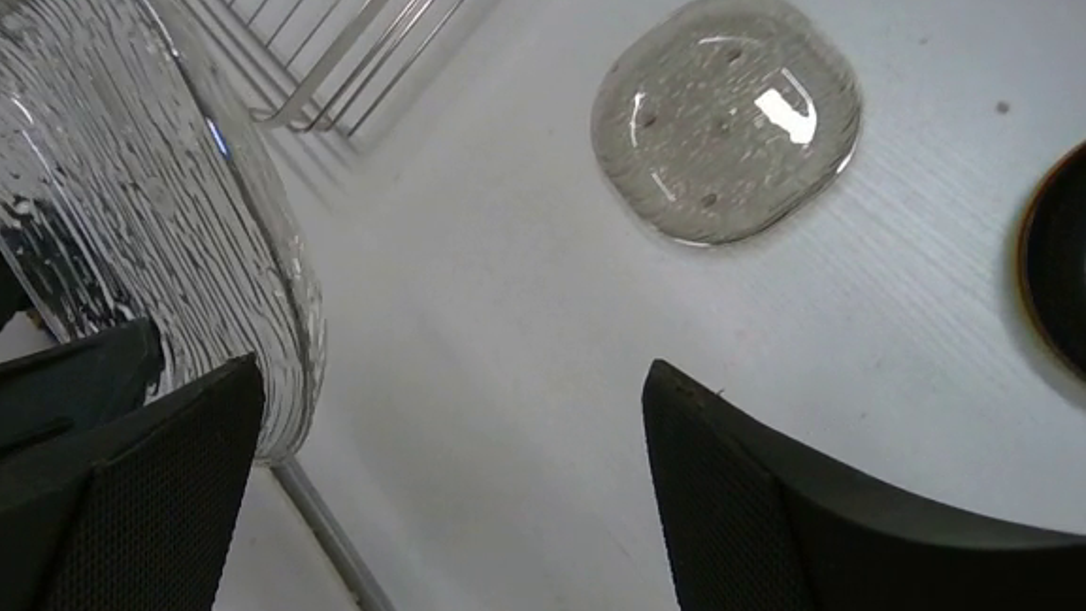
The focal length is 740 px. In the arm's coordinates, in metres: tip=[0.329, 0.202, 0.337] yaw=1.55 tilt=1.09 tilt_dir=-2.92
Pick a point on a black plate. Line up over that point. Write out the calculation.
Black plate: at (1054, 225)
Spot straight below the gripper: (698, 395)
Gap right in the image ≈ 0.175 m
Gap up in the image ≈ 0.082 m
Image right, in the arm's axes = (cos(yaw), sin(yaw)) = (cos(1.55), sin(1.55)) = (0.021, 1.000)
Image up, in the arm's axes = (-sin(yaw), cos(yaw)) = (-1.000, 0.021)
Move = gap right × image right + gap up × image up = 0.175 × (0.021, 1.000) + 0.082 × (-1.000, 0.021) = (-0.078, 0.177) m
Goal = tip + move = (0.329, 0.202) + (-0.078, 0.177) = (0.251, 0.379) m
Length of the move = √((-0.078)² + 0.177²) = 0.193 m
Already lined up (within 0.02 m)? 0.193 ≥ 0.02, so no
